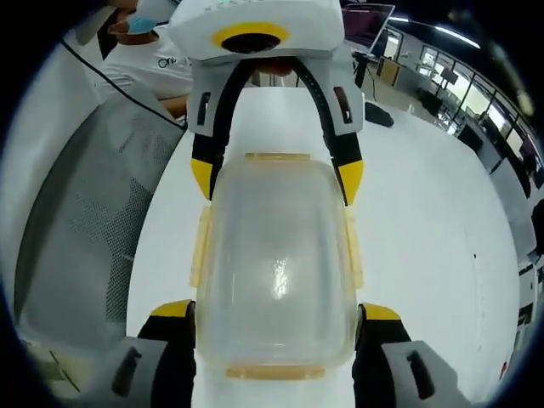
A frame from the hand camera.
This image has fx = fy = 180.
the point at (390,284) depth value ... 17.2 cm
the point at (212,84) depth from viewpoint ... 9.5 cm
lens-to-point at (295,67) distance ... 9.0 cm
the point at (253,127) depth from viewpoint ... 30.6 cm
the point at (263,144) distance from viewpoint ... 28.0 cm
